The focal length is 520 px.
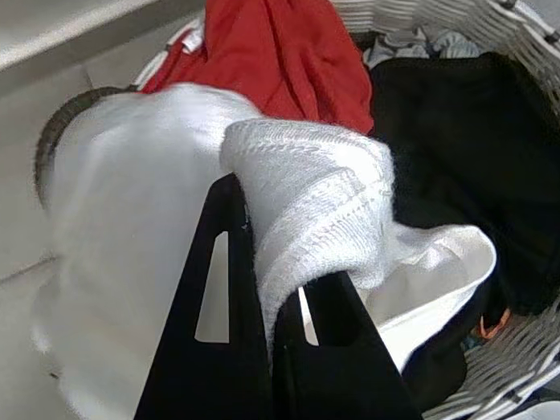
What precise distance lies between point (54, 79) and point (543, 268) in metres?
0.625

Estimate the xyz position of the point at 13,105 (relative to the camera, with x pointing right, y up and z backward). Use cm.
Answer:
(-37.4, 14.6, -69.3)

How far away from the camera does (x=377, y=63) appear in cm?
44.4

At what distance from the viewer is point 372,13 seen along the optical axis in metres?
0.476

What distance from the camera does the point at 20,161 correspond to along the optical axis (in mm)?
697

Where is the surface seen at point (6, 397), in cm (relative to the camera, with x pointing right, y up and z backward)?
(-36.7, -25.3, -66.0)

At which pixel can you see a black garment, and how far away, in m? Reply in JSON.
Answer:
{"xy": [463, 148], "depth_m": 0.419}

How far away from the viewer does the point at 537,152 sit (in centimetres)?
41.9

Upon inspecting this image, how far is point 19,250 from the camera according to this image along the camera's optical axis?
69.0cm

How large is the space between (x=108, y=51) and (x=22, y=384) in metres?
0.471

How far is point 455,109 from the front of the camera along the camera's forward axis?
423 millimetres

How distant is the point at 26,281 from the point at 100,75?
0.304m

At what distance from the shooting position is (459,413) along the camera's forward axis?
0.386 metres

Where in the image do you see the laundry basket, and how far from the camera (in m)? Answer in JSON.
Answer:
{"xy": [496, 3], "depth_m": 0.421}

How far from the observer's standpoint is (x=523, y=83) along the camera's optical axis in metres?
0.426

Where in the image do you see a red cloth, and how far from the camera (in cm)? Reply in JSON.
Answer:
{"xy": [279, 34], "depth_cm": 35.7}

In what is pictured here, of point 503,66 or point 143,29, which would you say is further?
point 143,29

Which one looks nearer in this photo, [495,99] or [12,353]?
[495,99]

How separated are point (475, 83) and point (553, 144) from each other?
0.072m
